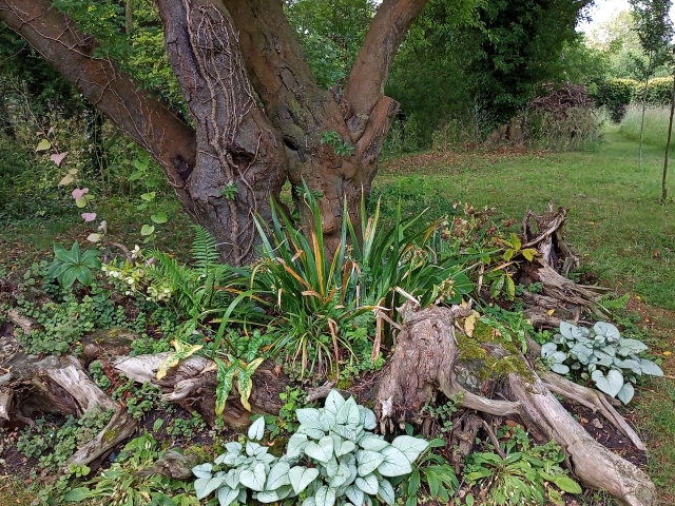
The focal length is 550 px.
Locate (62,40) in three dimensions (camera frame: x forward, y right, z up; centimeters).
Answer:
(345, -170, 131)

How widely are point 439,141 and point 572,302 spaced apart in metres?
10.5

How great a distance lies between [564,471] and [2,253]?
16.0ft

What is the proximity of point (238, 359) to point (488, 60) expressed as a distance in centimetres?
1279

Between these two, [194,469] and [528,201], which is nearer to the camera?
[194,469]

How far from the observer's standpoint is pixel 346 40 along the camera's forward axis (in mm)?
10844

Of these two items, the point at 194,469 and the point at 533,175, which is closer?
the point at 194,469

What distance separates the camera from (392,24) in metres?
4.27

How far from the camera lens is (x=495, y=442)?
101 inches

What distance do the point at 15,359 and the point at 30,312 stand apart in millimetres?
335

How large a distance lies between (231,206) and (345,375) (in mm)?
1422

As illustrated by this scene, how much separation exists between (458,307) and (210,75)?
2.02 metres

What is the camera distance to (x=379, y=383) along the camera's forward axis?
2.68 metres

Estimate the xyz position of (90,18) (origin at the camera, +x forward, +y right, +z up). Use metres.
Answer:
(3.57, -1.58, 1.50)

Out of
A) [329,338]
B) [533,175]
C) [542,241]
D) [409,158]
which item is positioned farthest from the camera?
[409,158]

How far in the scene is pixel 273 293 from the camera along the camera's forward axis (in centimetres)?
318

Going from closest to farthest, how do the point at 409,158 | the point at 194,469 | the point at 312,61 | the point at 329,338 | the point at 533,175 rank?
the point at 194,469 → the point at 329,338 → the point at 312,61 → the point at 533,175 → the point at 409,158

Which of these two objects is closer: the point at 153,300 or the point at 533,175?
the point at 153,300

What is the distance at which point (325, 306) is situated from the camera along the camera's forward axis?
2974mm

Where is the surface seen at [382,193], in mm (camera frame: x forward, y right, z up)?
(4869, 396, 524)

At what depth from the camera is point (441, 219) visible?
371 centimetres

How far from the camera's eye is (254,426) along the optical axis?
250 centimetres

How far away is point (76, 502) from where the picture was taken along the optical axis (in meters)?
2.45
